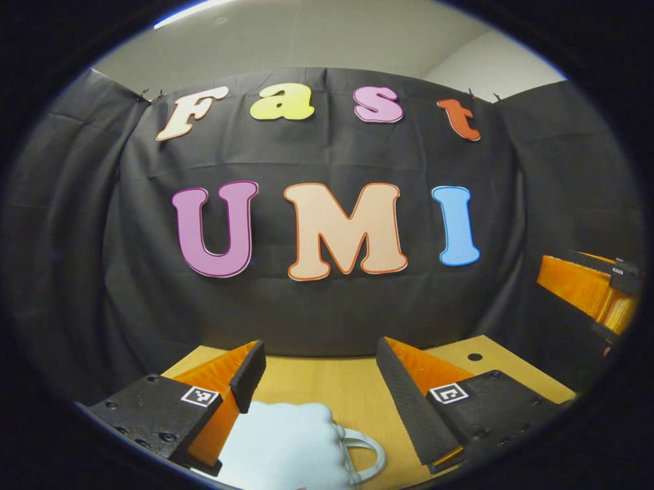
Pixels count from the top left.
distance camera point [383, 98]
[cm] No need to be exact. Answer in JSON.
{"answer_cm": 60}
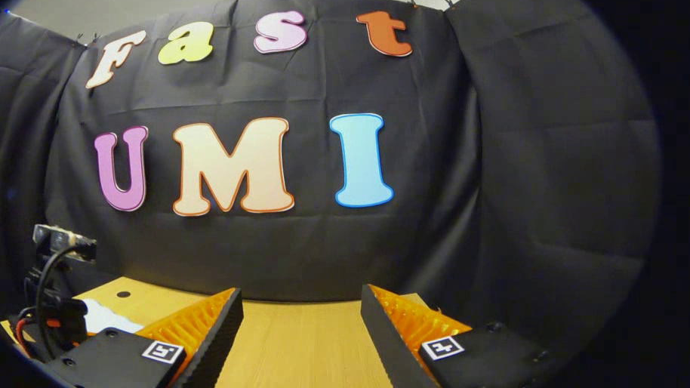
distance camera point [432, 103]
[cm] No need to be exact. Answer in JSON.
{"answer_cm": 74}
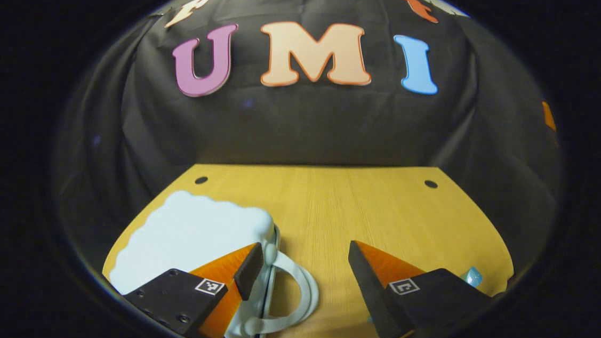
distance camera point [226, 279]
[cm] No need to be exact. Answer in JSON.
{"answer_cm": 7}
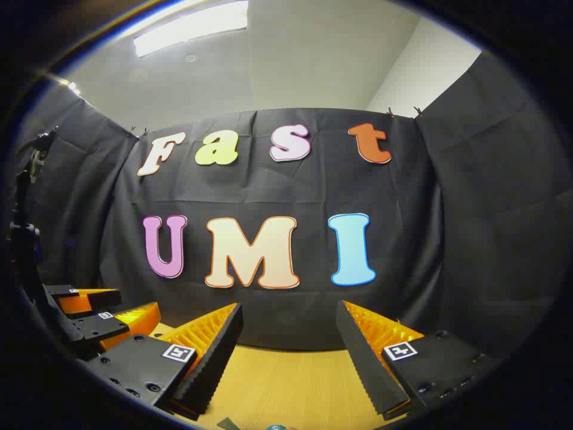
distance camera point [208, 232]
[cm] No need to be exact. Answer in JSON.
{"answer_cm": 36}
